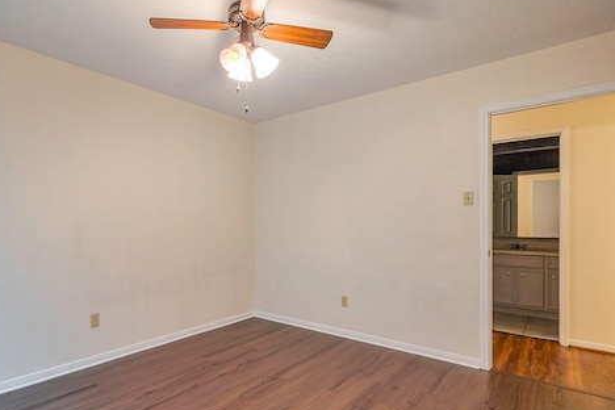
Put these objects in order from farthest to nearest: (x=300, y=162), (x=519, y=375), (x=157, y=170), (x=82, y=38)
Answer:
(x=300, y=162), (x=157, y=170), (x=519, y=375), (x=82, y=38)

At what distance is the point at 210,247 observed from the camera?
3744 millimetres

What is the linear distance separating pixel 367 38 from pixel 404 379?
243 cm

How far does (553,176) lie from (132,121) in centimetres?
486

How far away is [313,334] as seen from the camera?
3.60m

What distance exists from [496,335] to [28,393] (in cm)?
416

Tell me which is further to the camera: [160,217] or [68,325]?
[160,217]

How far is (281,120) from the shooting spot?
4124 mm

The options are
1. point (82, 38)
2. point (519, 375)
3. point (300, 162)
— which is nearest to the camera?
point (82, 38)

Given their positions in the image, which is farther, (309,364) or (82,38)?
(309,364)

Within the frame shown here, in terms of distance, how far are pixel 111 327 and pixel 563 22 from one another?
3927 millimetres

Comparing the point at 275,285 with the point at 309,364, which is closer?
the point at 309,364

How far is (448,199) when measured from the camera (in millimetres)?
3041

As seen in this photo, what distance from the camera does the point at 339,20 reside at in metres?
2.21

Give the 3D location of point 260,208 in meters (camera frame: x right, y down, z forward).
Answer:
(-0.60, 0.05, 4.28)

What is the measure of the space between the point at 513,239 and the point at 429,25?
368 centimetres

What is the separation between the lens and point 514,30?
2.42 m

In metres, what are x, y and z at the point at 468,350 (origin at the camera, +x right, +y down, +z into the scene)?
(1.29, 1.18, 2.89)

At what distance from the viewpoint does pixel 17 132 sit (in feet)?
7.72

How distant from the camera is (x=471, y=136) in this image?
2972 millimetres

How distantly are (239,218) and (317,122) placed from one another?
142 centimetres

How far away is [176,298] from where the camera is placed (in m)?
3.35

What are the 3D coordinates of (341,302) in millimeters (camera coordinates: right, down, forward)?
(328, 1020, 3600)
